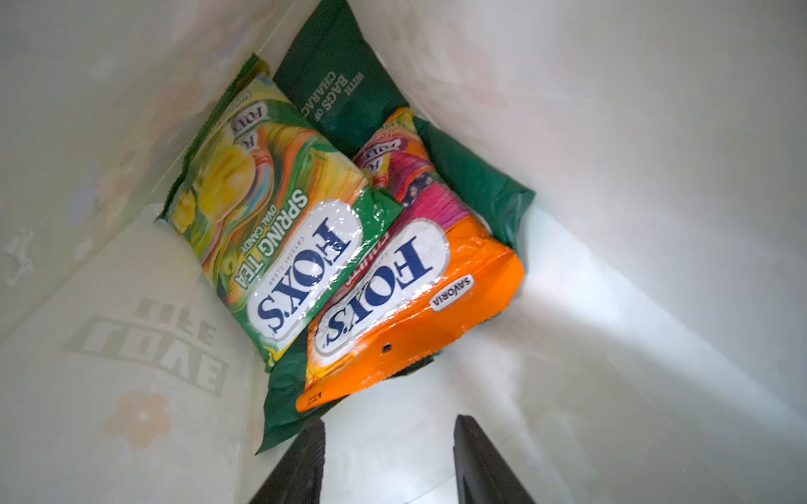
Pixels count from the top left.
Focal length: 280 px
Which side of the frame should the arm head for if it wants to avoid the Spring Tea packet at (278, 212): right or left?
right

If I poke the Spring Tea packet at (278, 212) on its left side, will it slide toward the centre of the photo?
yes

